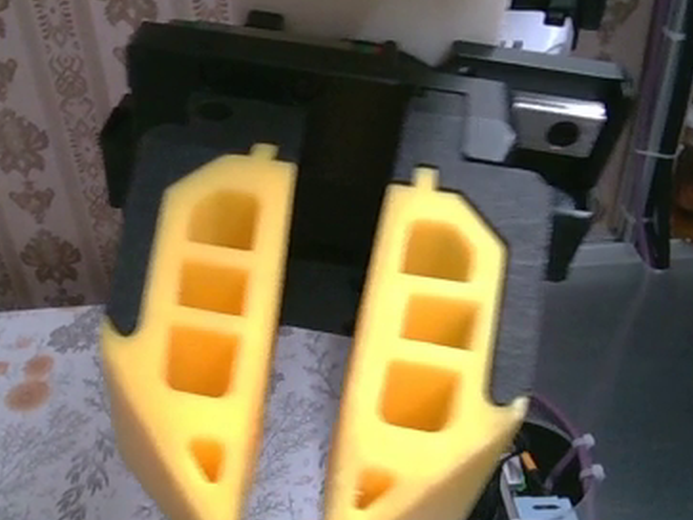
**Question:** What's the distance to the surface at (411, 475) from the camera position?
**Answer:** It's roughly 10.4 cm from the lens.

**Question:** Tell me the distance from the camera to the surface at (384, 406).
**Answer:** That's 11.5 cm.

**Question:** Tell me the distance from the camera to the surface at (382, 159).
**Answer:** Approximately 14.5 cm.

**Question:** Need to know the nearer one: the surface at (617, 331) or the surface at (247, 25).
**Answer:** The nearer one is the surface at (247, 25).

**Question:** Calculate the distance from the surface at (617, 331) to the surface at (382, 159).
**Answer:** Around 61.0 cm.

